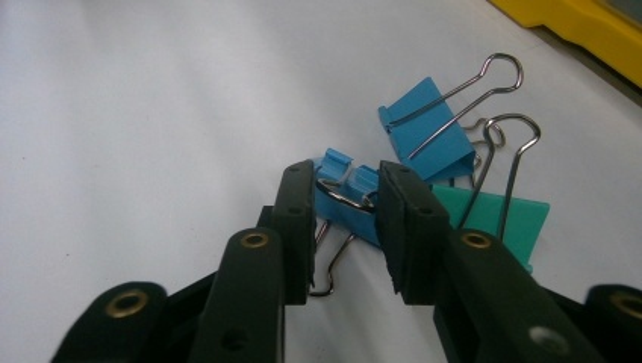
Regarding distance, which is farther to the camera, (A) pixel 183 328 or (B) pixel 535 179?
(B) pixel 535 179

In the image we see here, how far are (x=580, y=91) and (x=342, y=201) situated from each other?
0.530 feet

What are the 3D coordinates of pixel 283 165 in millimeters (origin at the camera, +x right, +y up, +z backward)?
(-16, 7, -140)

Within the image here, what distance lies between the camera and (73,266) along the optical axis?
11.3 centimetres

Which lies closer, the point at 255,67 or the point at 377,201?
the point at 377,201

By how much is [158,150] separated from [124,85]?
4.4 centimetres

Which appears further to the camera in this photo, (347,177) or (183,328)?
(347,177)

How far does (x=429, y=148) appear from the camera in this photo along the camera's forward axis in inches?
5.20

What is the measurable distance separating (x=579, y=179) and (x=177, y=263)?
173mm

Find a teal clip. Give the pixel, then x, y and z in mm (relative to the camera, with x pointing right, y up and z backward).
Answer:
(503, 220), at (64, -14, -114)

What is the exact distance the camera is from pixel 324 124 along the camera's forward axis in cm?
15.3

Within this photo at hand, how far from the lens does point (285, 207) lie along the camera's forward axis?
7.7cm

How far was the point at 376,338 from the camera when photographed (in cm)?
10.9

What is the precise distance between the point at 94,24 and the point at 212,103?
3.51 inches

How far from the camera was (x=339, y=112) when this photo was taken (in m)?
0.158

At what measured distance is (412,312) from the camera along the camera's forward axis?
0.114 meters

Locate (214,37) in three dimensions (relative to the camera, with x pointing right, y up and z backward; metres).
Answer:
(-0.058, 0.079, -0.179)

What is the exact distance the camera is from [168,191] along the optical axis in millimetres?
131
